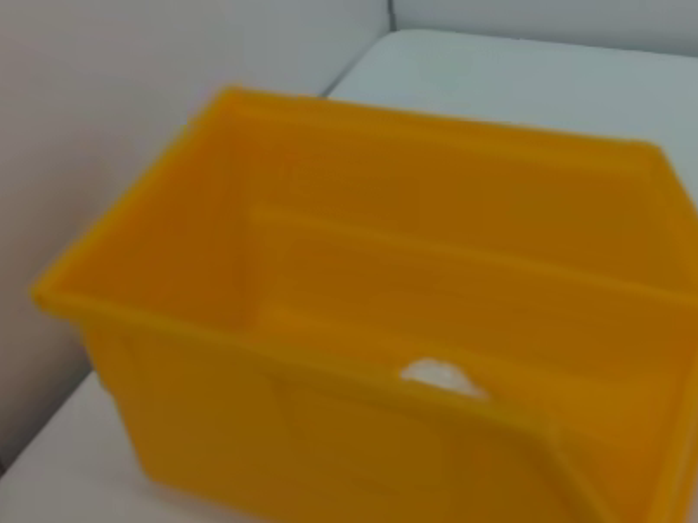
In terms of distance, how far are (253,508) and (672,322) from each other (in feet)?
0.57

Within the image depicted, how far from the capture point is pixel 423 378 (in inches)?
17.13

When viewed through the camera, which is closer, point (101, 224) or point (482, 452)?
point (482, 452)

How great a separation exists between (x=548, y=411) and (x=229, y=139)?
0.566 feet

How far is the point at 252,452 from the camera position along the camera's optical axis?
1.233ft

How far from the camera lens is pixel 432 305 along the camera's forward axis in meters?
0.46

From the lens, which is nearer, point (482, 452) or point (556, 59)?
point (482, 452)

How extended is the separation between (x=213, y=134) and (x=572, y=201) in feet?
0.47

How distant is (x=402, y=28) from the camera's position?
0.72 meters

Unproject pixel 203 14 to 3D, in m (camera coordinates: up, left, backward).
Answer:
(0.123, 0.072, -0.518)

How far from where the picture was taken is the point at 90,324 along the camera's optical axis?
13.91 inches

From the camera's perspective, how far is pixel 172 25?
0.50m

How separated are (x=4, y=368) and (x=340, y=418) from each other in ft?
0.63

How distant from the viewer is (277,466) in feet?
1.23

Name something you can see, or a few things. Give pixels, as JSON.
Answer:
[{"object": "white ball", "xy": [440, 378]}]

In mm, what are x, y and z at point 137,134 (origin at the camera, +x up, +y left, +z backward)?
(61, 101, -497)

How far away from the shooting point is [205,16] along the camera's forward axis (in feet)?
1.71

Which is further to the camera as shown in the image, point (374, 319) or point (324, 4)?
point (324, 4)
